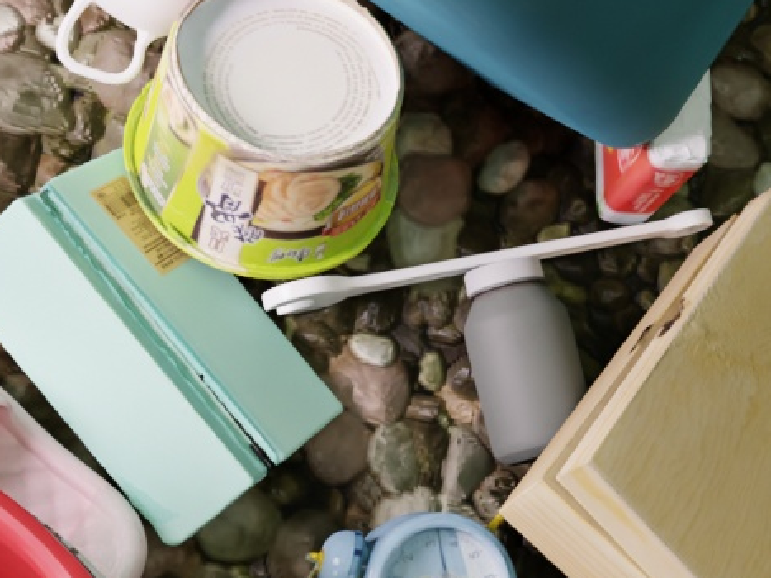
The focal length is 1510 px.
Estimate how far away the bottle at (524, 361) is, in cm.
83.6
